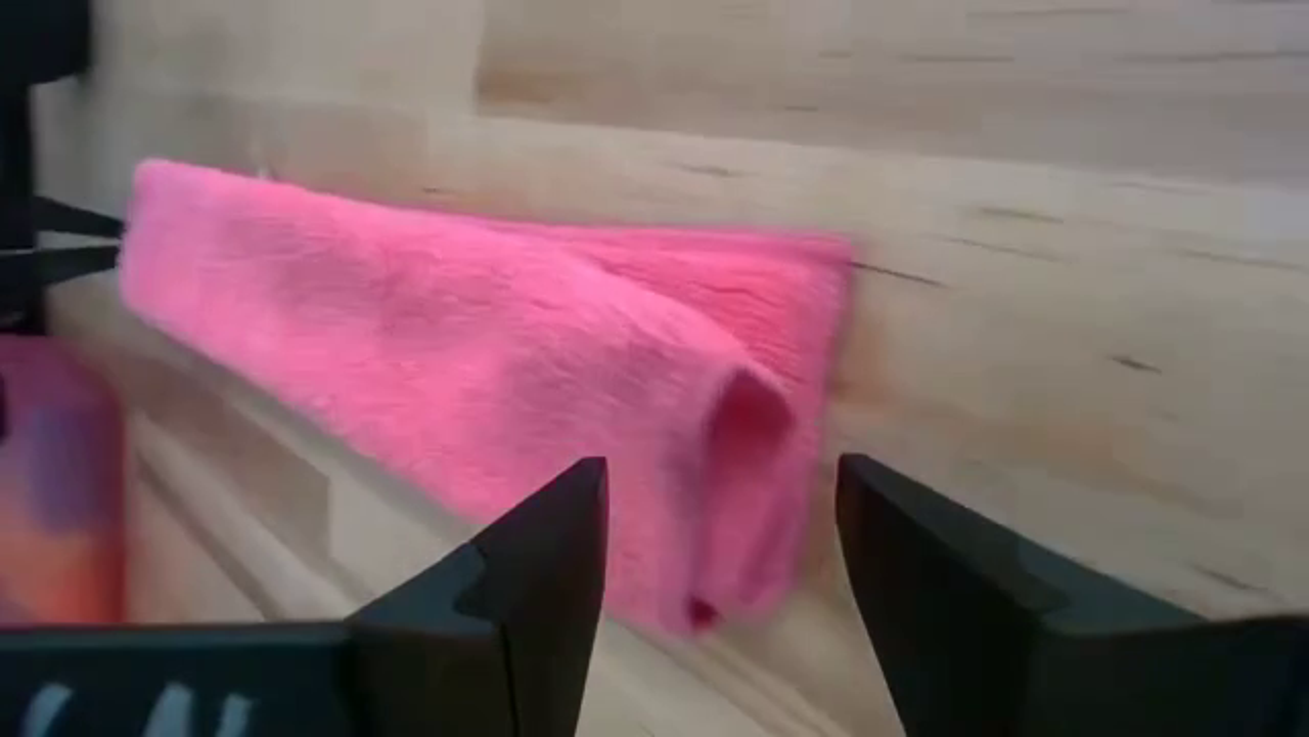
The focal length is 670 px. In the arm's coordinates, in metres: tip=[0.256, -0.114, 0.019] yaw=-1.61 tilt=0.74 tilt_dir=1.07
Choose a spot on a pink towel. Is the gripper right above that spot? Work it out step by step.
Pink towel: pixel (502, 349)
Going straight down, the gripper lands at: (803, 462)
Offset right in the image: about -0.072 m
Offset up in the image: about 0.020 m
Image right, in the arm's axes = (cos(yaw), sin(yaw)) = (cos(-1.61), sin(-1.61)) = (-0.039, -0.999)
Image up, in the arm's axes = (-sin(yaw), cos(yaw)) = (0.999, -0.039)
Move = offset right * image right + offset up * image up = -0.072 * (-0.039, -0.999) + 0.020 * (0.999, -0.039) = (0.023, 0.071) m
Goal = tip + move = (0.256, -0.114) + (0.023, 0.071) = (0.279, -0.043) m
Distance to move = sqrt(0.023^2 + 0.071^2) = 0.075 m
Lined up (within 0.02 m)? 0.075 >= 0.02, so no
